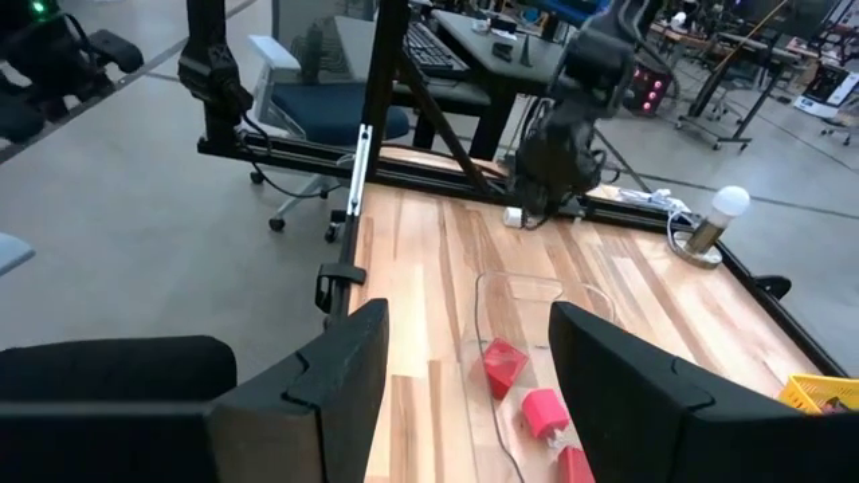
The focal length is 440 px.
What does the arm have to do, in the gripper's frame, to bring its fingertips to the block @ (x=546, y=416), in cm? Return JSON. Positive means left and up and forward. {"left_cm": -10.7, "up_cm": -26.7, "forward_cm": 26.0}
